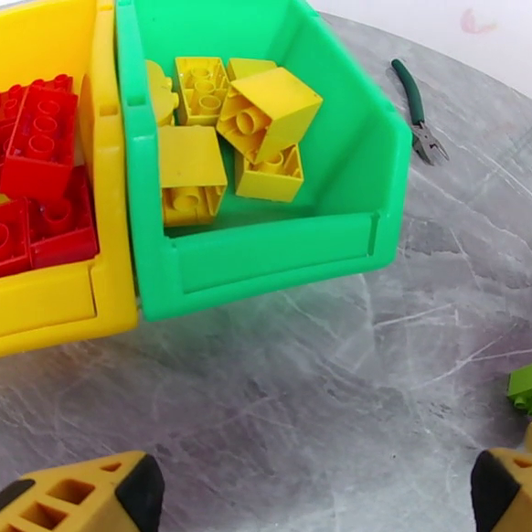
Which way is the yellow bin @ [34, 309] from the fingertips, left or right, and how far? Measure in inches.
3.9 inches left
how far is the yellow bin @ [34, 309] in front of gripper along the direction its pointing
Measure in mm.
29 millimeters
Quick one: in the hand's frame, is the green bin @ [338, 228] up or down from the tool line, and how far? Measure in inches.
1.2 inches up
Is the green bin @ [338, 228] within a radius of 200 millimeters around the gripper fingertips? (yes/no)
yes
